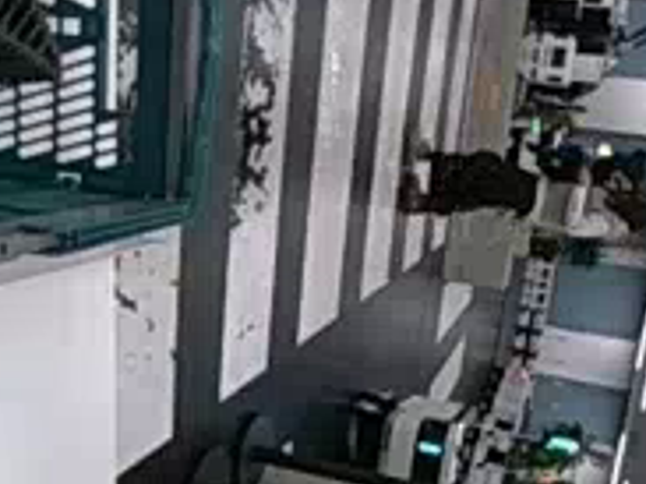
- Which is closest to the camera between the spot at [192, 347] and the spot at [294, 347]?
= spot at [192, 347]
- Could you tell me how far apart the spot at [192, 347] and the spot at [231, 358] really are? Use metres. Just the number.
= 0.33
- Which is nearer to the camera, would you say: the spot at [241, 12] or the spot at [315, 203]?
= spot at [241, 12]
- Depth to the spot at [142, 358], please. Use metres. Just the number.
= 2.17
